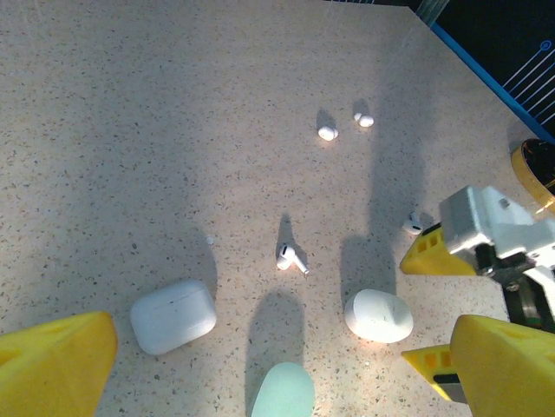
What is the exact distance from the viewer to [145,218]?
30.1 centimetres

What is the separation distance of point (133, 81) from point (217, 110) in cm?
10.0

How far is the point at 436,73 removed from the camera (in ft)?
2.070

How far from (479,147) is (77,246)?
566 mm

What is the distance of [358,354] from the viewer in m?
0.292

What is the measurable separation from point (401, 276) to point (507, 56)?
0.616 metres

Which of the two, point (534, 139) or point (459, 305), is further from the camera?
point (534, 139)

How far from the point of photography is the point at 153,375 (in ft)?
0.784

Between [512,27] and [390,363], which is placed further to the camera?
[512,27]

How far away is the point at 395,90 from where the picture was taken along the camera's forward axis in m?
0.550

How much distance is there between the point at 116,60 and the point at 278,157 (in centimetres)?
22.5

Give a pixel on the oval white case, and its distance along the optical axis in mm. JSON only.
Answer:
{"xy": [379, 316], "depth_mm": 288}

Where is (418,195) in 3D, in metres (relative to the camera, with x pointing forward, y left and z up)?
(0.428, -0.179, 0.016)

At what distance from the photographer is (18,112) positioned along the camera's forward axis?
320mm

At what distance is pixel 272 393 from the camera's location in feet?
0.760

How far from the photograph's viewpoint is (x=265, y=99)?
17.32 inches

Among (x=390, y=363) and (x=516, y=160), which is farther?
(x=516, y=160)

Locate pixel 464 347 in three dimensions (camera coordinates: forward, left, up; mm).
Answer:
(86, -48, -36)

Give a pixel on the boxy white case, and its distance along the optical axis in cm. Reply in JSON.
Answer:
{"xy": [173, 316], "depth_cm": 24.5}
